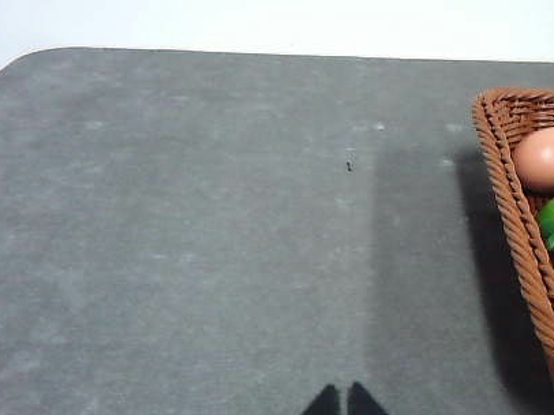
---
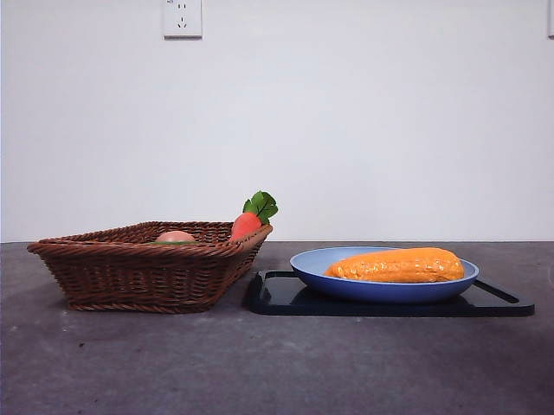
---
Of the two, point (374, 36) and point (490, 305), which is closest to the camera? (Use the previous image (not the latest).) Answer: Point (490, 305).
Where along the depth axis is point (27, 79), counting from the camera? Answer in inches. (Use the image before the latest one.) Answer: Roughly 25.8 inches.
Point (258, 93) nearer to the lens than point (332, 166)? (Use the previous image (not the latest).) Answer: No.
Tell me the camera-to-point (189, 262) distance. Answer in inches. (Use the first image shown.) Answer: Roughly 14.6 inches.
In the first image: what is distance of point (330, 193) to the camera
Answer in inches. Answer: Roughly 17.5 inches.
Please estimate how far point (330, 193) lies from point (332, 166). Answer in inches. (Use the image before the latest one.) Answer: Roughly 1.7 inches.
